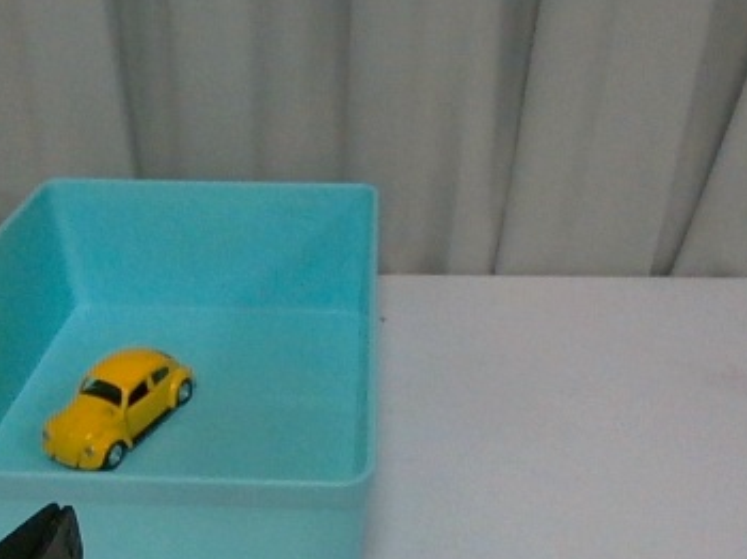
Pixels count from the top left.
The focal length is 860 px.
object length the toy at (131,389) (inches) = 3.5
